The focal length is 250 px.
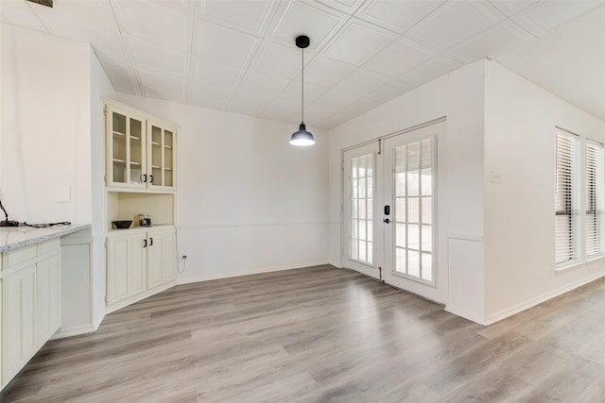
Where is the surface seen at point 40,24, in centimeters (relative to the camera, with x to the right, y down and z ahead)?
(-233, -158, 221)

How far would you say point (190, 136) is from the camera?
4016 mm

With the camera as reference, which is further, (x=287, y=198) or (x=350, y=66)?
(x=287, y=198)

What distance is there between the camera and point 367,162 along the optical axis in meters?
4.31

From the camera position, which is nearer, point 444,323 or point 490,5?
point 490,5

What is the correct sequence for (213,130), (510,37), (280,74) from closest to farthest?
(510,37) < (280,74) < (213,130)

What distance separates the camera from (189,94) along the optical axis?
361 cm

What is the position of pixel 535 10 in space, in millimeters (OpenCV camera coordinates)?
(1847, -1513, 1977)

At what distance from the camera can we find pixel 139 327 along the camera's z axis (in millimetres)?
2568

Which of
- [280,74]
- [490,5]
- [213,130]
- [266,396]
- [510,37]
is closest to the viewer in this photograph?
[266,396]

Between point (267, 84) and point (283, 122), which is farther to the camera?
point (283, 122)

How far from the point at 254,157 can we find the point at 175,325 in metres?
2.87

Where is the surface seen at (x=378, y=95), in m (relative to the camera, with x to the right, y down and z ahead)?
(1.09, -1.52, 3.58)

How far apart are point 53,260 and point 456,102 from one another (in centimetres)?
424

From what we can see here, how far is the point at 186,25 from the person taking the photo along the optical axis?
2.19 m

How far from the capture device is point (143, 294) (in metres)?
3.28

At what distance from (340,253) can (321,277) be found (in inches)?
31.3

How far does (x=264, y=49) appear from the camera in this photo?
2.53 metres

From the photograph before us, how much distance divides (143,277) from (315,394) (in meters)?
2.73

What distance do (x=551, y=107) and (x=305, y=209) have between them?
3.93 meters

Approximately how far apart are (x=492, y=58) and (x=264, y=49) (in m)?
2.39

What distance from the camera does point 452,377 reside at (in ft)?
5.95

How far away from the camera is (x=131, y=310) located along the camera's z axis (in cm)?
296
